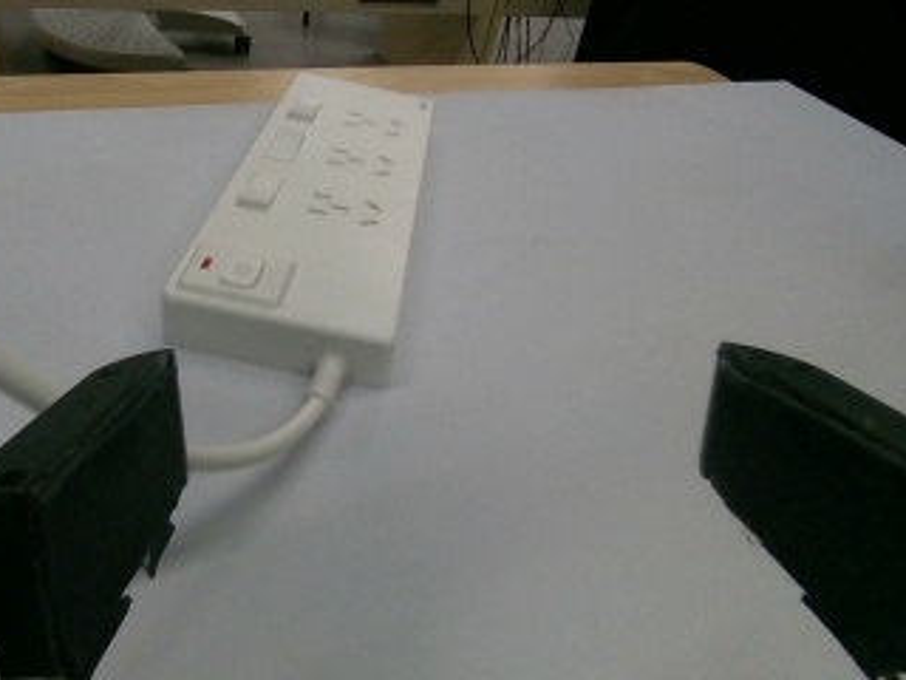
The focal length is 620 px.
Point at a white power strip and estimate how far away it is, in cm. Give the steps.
Location: (310, 219)
Opposite edges: (215, 206), (409, 244)
Size in the image = sqrt((409 - 215)^2 + (244 - 206)^2) = 198 px
True size: about 8.4 cm
Depth = focal length * true size / size in the image = 620 * 8.4 / 198 = 26.3 cm
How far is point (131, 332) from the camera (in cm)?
23.7
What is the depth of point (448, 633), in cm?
17.6
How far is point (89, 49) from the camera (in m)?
1.606
